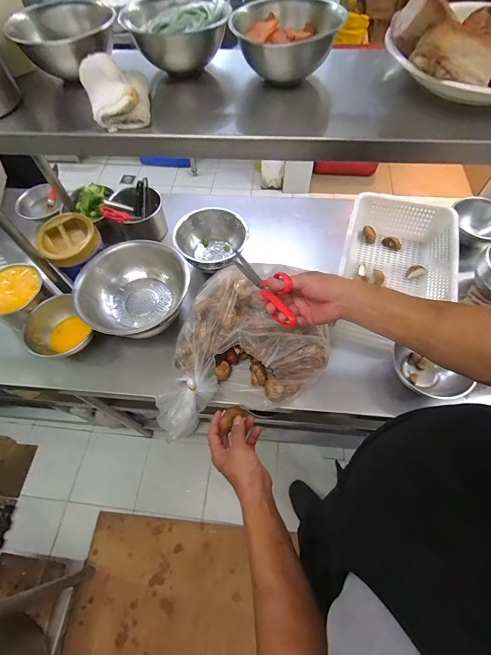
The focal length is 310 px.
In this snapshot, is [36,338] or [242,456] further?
[36,338]

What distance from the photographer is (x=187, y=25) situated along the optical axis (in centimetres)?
43.9

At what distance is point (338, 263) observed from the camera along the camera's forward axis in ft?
3.494

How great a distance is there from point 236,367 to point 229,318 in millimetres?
141

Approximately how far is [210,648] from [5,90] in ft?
6.037

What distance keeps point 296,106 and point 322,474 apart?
1421 millimetres

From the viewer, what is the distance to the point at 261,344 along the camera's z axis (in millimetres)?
625

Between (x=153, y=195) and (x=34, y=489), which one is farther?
(x=34, y=489)

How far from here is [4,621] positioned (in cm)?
103.8

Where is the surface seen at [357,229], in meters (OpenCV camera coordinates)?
(0.344, -0.300, 0.963)

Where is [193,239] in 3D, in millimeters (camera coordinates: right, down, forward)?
(-147, -246, 883)

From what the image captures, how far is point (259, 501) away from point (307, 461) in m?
1.071

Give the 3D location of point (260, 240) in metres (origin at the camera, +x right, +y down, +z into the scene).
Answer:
(0.052, -0.306, 1.104)

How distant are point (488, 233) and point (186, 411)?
944mm

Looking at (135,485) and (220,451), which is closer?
(220,451)

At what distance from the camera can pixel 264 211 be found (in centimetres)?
106.2

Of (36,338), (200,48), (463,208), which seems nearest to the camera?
(200,48)

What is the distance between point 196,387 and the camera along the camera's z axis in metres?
0.643

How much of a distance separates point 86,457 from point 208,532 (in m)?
0.702

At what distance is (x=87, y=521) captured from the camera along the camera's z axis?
1440 mm

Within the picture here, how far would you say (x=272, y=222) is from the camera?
107.0 centimetres

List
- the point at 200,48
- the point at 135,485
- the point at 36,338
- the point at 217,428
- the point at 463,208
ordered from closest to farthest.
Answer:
1. the point at 200,48
2. the point at 217,428
3. the point at 36,338
4. the point at 463,208
5. the point at 135,485

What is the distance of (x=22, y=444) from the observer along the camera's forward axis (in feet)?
5.340
